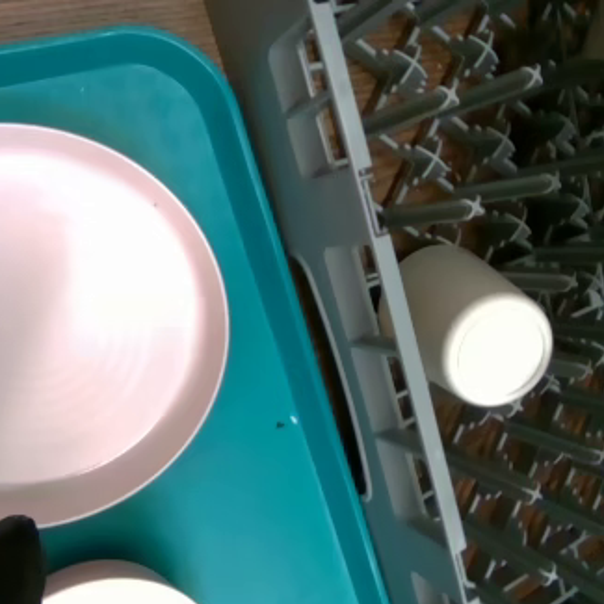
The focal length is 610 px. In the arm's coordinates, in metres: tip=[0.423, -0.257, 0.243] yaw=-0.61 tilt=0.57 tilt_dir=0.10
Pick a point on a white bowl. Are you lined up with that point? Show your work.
White bowl: pixel (0, 316)
Spot straight below the gripper: (129, 359)
Error right in the image ≈ -0.059 m
Error up in the image ≈ 0.023 m
Image right, in the arm's axes = (cos(yaw), sin(yaw)) = (cos(-0.61), sin(-0.61)) = (0.820, -0.573)
Image up, in the arm's axes = (-sin(yaw), cos(yaw)) = (0.573, 0.820)
Move = error right * image right + error up * image up = -0.059 * (0.820, -0.573) + 0.023 * (0.573, 0.820) = (-0.035, 0.053) m
Target = tip + move = (0.423, -0.257) + (-0.035, 0.053) = (0.388, -0.204) m
Distance to move = sqrt((-0.035)^2 + 0.053^2) = 0.064 m
Lined up (within 0.02 m)? 0.064 >= 0.02, so no
